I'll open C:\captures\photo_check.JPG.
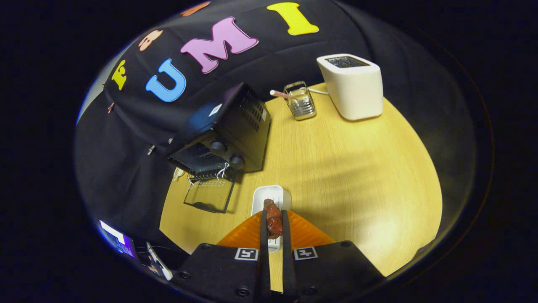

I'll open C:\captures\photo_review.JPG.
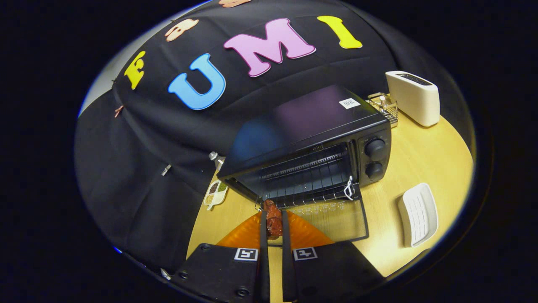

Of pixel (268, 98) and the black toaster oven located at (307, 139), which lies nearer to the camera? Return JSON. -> {"result": "black toaster oven located at (307, 139)"}
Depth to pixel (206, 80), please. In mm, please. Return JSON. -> {"result_mm": 532}
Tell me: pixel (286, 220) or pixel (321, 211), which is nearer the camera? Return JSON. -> {"result": "pixel (286, 220)"}
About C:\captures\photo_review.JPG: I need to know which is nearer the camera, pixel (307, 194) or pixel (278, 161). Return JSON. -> {"result": "pixel (278, 161)"}
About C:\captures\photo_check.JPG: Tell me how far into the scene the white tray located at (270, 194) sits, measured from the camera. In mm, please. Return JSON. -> {"result_mm": 281}
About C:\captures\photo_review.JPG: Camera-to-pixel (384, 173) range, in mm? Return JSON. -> {"result_mm": 219}
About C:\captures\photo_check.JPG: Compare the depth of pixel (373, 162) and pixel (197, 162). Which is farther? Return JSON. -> {"result": "pixel (197, 162)"}
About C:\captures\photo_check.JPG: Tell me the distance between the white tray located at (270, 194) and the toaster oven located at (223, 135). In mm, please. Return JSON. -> {"result_mm": 173}
